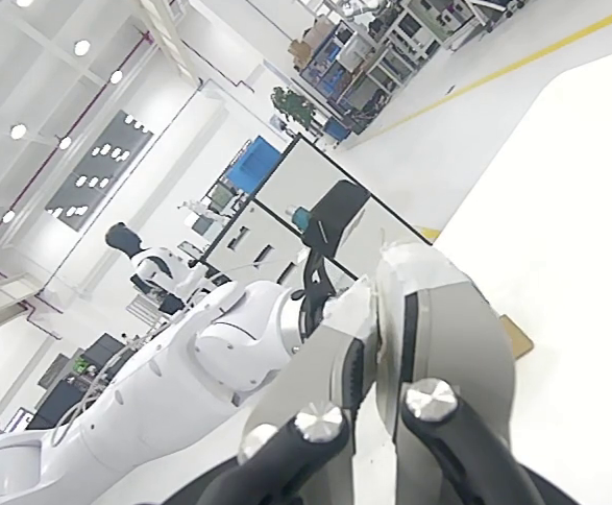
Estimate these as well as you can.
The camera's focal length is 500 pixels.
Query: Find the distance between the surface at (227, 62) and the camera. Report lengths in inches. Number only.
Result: 250.2
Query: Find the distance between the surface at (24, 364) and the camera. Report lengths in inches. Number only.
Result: 242.1
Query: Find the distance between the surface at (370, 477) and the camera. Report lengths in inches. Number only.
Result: 18.0
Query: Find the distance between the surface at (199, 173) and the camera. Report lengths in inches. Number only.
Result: 251.9
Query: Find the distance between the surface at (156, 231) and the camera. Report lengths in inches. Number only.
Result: 251.3
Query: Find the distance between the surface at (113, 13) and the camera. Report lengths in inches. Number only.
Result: 234.4
